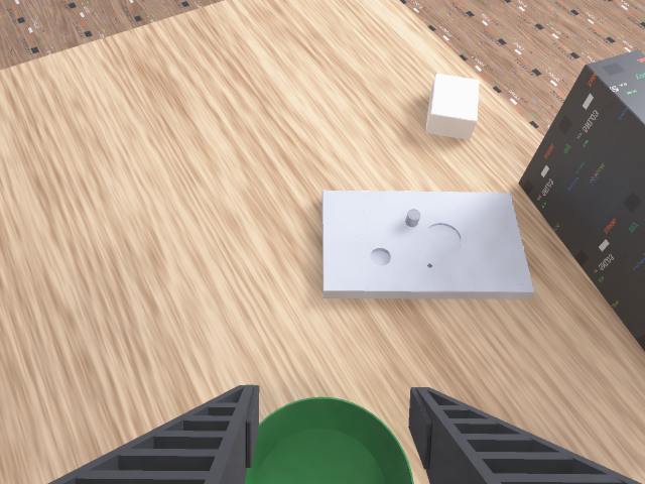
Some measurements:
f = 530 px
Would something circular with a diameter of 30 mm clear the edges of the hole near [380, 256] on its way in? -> no
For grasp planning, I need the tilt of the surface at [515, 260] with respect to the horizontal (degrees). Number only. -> 0
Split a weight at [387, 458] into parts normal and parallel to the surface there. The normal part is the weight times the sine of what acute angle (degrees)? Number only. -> 14
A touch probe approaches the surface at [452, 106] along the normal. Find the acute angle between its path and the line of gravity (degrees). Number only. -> 0
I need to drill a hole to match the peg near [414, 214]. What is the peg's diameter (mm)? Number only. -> 12
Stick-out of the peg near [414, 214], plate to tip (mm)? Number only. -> 12
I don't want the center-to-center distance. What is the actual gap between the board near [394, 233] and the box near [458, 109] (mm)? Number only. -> 81
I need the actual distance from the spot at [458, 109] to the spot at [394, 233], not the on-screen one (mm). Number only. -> 167
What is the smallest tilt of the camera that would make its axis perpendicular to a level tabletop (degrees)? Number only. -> 32
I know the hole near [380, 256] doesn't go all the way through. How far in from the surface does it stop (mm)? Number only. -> 5
